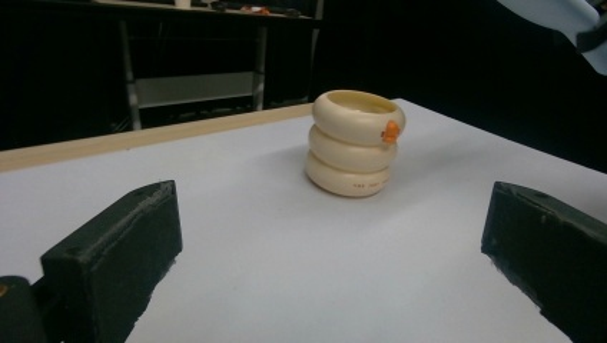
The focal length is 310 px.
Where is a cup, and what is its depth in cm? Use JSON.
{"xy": [357, 143], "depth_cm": 31.7}
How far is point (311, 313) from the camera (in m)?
0.22
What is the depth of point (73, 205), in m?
0.29
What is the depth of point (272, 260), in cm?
25.9
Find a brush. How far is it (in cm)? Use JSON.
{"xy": [573, 19], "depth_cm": 24.7}
